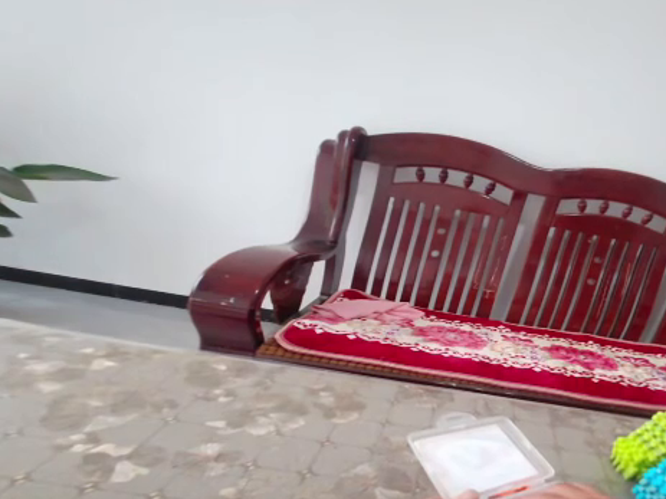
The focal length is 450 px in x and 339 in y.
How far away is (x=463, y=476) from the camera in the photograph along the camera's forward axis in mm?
348

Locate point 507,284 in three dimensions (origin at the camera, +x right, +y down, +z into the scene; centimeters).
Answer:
(52.3, 12.8, 134.1)

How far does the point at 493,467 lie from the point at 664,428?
23.6cm

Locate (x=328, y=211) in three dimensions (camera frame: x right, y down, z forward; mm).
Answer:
(-2, -140, 1441)

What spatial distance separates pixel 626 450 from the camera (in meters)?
0.429

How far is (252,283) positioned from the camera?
0.987 metres

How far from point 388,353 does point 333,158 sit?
0.757 metres

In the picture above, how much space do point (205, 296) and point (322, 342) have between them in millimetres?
250

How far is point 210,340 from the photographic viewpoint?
1024 millimetres

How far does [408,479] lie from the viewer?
437 millimetres

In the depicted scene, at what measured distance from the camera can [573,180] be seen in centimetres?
125.9

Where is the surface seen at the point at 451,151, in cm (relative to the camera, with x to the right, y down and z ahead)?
(33.6, -37.0, 135.8)

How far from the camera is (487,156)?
1.326m

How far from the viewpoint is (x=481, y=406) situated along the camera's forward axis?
0.577 m

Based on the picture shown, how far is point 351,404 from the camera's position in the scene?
0.582 m

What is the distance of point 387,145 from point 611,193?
0.675 m
